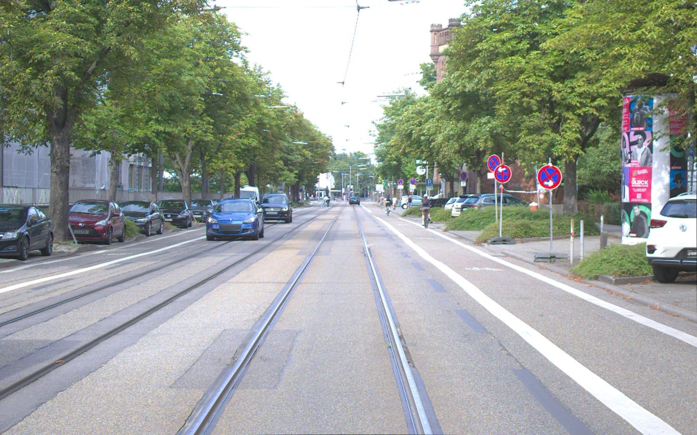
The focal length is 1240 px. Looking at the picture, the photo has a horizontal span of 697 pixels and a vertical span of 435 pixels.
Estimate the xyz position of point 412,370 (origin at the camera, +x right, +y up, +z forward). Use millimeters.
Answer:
(584, -1384, 11008)

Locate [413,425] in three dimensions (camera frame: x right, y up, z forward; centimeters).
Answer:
(44, -140, 822)

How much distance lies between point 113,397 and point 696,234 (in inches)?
568

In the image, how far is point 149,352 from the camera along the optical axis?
1184cm

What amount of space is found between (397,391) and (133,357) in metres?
2.99

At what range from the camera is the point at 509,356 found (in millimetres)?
12089

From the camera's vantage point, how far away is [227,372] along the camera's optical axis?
35.1 feet

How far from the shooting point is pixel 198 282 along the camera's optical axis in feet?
71.8

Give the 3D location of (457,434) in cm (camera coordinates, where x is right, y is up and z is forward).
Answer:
(71, -140, 793)

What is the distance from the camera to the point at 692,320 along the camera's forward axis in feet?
53.0

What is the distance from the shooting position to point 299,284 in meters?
21.3

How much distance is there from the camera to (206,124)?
6456cm

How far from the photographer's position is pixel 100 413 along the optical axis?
8567 millimetres

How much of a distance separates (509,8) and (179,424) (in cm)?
3825

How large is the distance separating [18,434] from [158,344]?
15.4 feet

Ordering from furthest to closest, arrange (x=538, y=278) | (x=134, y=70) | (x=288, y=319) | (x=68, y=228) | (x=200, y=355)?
(x=134, y=70), (x=68, y=228), (x=538, y=278), (x=288, y=319), (x=200, y=355)

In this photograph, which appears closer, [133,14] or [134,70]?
[133,14]

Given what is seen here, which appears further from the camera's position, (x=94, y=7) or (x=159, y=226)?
(x=159, y=226)

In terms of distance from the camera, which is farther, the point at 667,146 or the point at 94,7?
the point at 94,7

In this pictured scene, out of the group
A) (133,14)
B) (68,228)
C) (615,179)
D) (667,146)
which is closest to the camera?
(667,146)

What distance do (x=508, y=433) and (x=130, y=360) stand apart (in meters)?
4.51

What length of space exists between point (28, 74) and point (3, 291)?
14.8m

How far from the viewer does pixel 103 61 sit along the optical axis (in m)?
40.2
